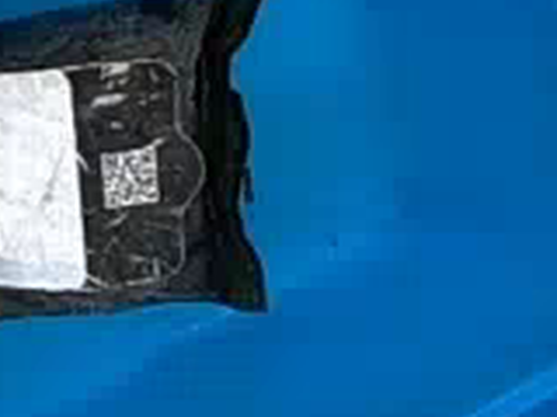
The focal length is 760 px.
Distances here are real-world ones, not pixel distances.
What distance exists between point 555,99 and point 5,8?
0.133 meters

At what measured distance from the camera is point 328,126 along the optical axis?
0.758 ft

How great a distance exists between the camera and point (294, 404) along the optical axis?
21.7 cm

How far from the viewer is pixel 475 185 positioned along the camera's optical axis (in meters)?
0.219

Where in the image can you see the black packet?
[1, 178]

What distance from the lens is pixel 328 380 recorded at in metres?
0.220

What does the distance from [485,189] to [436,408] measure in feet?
0.196

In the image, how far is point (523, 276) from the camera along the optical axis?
0.216m

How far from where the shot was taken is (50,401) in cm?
22.4

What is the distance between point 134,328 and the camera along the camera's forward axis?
231mm

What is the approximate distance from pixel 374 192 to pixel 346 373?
0.188ft

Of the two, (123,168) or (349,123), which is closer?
(123,168)

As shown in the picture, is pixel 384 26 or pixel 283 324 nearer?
pixel 384 26

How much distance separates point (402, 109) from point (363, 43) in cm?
2.3

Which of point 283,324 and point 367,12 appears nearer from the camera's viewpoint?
point 367,12

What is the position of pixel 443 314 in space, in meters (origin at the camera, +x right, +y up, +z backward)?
(0.045, -0.029, -0.224)

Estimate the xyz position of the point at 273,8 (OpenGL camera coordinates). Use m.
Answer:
(-0.002, 0.056, -0.210)

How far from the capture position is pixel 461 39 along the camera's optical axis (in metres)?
0.193
